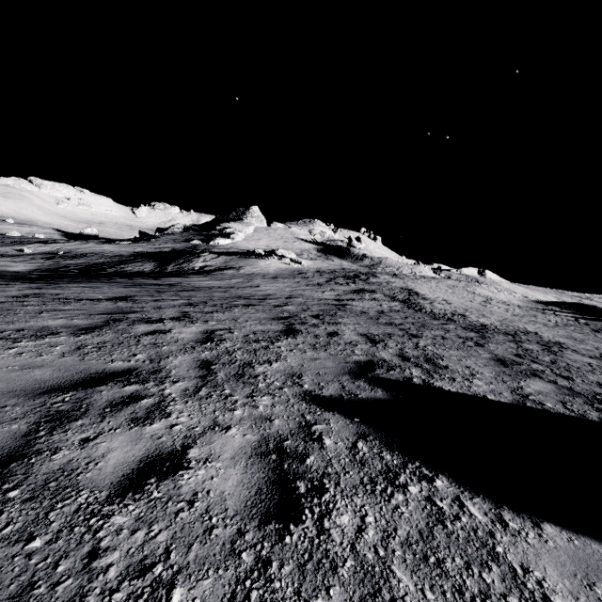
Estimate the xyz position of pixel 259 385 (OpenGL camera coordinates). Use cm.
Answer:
(-57, -115, -412)

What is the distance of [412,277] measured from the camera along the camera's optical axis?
37750mm

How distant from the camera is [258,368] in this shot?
4820 mm

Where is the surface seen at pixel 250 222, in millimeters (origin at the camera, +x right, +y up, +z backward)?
(-12853, 20060, -76875)

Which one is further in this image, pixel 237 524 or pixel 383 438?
pixel 383 438

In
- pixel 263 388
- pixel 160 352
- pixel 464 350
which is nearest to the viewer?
pixel 263 388

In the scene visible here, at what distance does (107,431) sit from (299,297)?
1281 centimetres

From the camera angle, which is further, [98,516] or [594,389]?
[594,389]

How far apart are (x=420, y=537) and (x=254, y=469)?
1316mm

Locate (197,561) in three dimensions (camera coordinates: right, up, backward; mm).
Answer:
(-599, -1498, -1733)

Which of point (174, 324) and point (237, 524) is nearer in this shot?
point (237, 524)

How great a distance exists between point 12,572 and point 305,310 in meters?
10.0

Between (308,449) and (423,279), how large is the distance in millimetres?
37983

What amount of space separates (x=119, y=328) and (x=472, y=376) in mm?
6964

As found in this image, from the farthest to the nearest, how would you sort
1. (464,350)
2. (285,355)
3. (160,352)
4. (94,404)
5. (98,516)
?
(464,350) > (285,355) > (160,352) > (94,404) > (98,516)

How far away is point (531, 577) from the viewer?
1.88 meters

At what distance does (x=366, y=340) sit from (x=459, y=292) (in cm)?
2965

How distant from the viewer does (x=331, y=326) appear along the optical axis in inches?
347

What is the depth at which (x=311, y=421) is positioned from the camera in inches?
134

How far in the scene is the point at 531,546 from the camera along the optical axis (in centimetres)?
211

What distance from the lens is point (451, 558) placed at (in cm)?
194

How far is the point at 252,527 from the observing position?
6.54ft

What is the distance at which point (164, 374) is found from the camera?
13.6 feet
